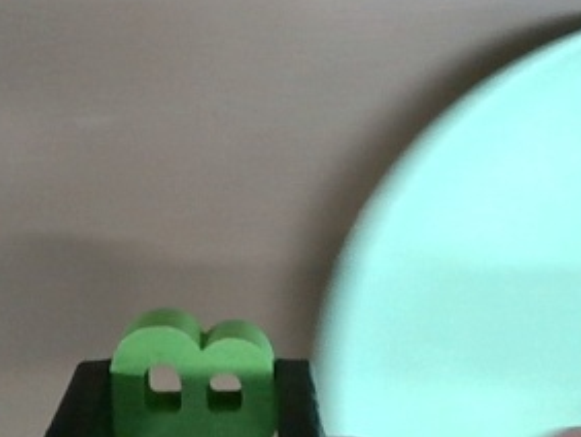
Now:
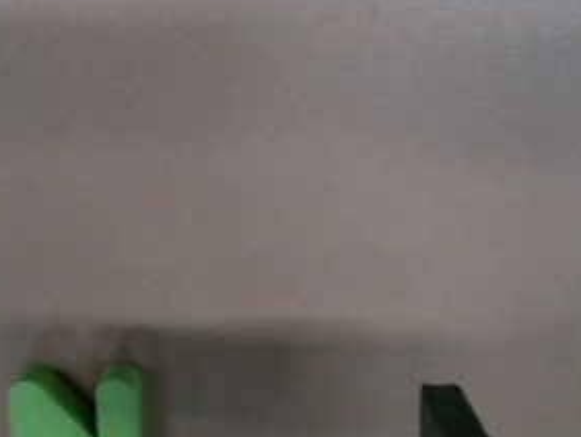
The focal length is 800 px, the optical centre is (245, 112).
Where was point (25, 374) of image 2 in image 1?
out of view
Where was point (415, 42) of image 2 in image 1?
out of view
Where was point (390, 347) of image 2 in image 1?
out of view
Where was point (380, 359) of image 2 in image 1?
out of view
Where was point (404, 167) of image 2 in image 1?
out of view
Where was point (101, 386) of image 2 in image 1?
out of view
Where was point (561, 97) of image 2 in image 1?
out of view
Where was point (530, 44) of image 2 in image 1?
out of view
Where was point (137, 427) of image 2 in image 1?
out of view
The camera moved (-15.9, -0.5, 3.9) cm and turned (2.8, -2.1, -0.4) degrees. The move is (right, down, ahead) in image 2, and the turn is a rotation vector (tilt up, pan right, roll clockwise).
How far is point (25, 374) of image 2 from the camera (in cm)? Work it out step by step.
In image 1: out of view, so can't triangulate
Depth ≈ 18.7 cm
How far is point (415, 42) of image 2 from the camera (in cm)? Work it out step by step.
In image 1: out of view, so can't triangulate
Depth ≈ 17.9 cm
